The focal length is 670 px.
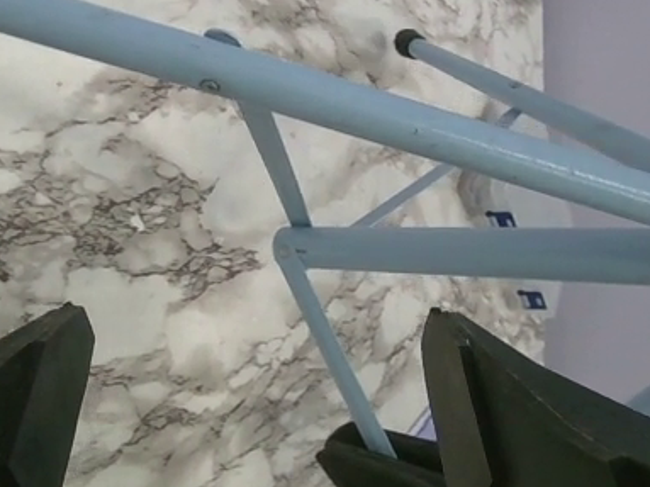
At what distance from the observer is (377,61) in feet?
1.581

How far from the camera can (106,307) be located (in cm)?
28.1

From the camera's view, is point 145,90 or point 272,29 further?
point 272,29

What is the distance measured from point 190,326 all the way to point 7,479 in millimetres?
223

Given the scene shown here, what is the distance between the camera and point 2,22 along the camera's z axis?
149 millimetres

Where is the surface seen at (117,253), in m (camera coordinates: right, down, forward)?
(-0.091, 0.004, 0.286)

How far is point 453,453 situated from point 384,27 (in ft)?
1.352

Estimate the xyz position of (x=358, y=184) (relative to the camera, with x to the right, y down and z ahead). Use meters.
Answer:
(0.023, -0.041, 0.458)

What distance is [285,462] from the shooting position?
1.279ft

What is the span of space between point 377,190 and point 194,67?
1.092 feet

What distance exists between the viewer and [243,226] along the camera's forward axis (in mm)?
357

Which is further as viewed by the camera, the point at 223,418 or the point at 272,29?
the point at 272,29

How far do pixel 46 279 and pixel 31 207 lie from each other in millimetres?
29

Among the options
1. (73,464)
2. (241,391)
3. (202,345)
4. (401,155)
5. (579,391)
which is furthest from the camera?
(401,155)

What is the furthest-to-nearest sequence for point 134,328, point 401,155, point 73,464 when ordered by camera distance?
point 401,155, point 134,328, point 73,464

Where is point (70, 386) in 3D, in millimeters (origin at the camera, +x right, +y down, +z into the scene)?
(-52, 29, 133)

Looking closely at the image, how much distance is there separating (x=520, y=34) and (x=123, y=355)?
2.054 ft

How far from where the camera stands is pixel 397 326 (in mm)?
507

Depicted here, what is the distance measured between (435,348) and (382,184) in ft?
1.141

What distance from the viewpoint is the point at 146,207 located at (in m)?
0.301

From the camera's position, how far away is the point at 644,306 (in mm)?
802

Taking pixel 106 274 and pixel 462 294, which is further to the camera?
pixel 462 294

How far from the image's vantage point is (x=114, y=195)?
28.5 centimetres
